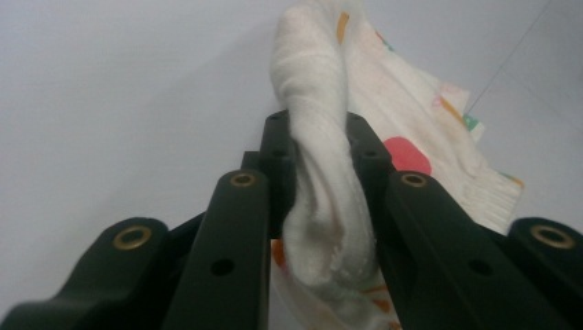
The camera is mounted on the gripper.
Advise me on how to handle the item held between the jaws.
Grip it gently and avoid snagging it.
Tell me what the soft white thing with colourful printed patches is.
It is a piece of cloth with a colourful print.
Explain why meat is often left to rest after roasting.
Resting lets the juices settle so that less is lost when the meat is cut.
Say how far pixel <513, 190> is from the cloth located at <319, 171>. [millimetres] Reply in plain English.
Straight line: 140 mm.
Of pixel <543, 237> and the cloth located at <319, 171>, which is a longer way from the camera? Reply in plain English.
The cloth located at <319, 171>, by depth.
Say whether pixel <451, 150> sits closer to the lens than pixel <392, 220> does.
No.
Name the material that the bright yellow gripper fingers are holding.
The gripper fingers are black, and they're holding fabric.
